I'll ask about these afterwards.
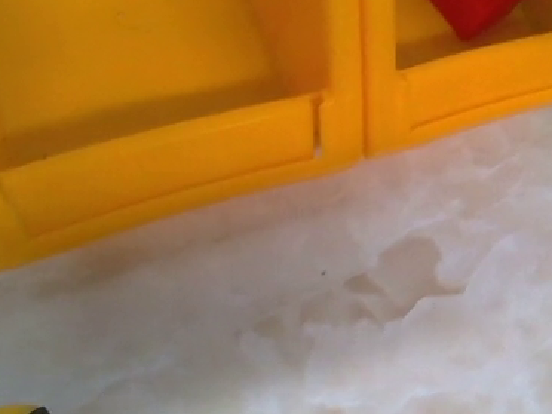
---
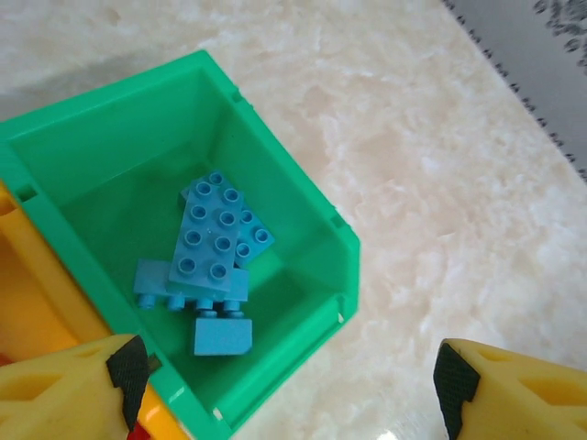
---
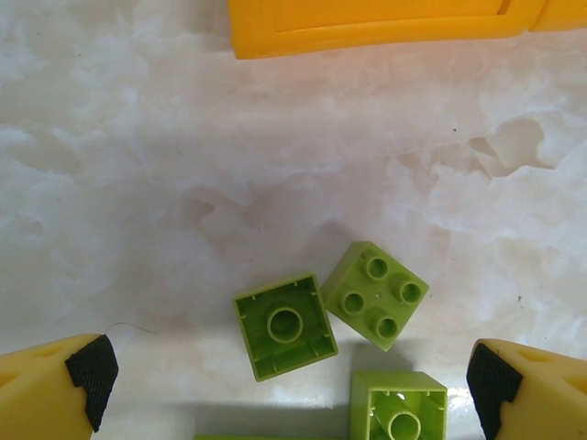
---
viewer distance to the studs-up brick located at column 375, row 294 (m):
0.140
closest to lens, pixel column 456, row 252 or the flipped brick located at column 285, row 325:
flipped brick located at column 285, row 325
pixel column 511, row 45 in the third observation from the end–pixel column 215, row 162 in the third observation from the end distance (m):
0.111
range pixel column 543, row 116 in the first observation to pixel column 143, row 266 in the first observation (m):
0.177
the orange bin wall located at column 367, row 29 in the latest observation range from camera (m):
0.131
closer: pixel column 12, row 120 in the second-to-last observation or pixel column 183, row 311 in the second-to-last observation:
pixel column 12, row 120 in the second-to-last observation
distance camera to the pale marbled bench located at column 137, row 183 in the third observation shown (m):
0.150
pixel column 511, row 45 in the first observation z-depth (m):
0.199
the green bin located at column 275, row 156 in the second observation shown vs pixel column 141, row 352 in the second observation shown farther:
green bin located at column 275, row 156 in the second observation shown
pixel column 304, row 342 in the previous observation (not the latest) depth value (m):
0.212
